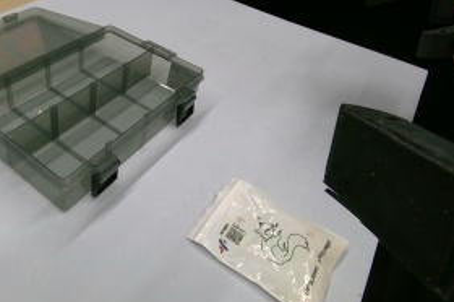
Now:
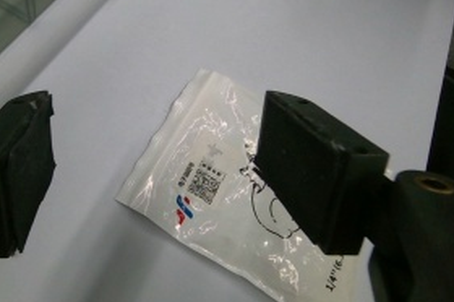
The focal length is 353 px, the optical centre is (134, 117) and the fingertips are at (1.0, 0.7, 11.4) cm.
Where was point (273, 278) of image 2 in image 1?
[275, 285]
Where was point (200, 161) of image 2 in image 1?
[232, 223]
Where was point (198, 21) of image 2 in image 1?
[231, 153]
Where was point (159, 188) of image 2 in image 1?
[209, 234]
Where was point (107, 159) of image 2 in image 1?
[181, 217]
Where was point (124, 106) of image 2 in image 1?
[190, 192]
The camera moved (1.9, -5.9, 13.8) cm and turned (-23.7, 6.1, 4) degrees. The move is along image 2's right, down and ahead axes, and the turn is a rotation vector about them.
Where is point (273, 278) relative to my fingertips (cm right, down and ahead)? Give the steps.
Same point in image 1: (275, 285)
Lens distortion: small
Without the rotation = (275, 285) rotated by (23.7, -6.1, -4) degrees = (227, 118)
Disparity in y = 118 - 278 = -160 px
Pixels from centre = 118 - 117 = 1 px
Depth = (focal length * move down - pixels from centre * move ahead) / disparity = (353 * (-5.9) - 1 * 13.8) / (-160) = (-2082.7 - 13.8) / (-160) = -2096.5 / (-160) = 13.1 cm
Right of the camera = (x - centre x) * depth / focal length = (273 - 134) * 13.1 / 353 = 5.2 cm
Down from the camera = (y - centre y) * depth / focal length = (278 - 117) * 13.1 / 353 = 6.0 cm
Offset = (right, down, depth) - fingertips = (5.2, 6.0, 13.1) - (1.0, 0.7, 11.4) = (4.2, 5.3, 1.7) cm
Between the fingers? no
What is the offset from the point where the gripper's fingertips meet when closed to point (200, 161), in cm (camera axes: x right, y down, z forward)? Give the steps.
Same point in image 1: (232, 223)
Lens distortion: small
Without the rotation = (232, 223) rotated by (23.7, -6.1, -4) degrees = (191, 68)
Disparity in y = 68 - 161 = -93 px
Pixels from centre = 68 - 117 = -49 px
Depth = (focal length * move down - pixels from centre * move ahead) / disparity = (353 * (-5.9) - (-49) * 13.8) / (-93) = (-2082.7 - (-676.2)) / (-93) = -1406.5 / (-93) = 15.1 cm
Right of the camera = (x - centre x) * depth / focal length = (200 - 134) * 15.1 / 353 = 2.8 cm
Down from the camera = (y - centre y) * depth / focal length = (161 - 117) * 15.1 / 353 = 1.9 cm
Offset = (right, down, depth) - fingertips = (2.8, 1.9, 15.1) - (1.0, 0.7, 11.4) = (1.8, 1.2, 3.7) cm
Between the fingers? no
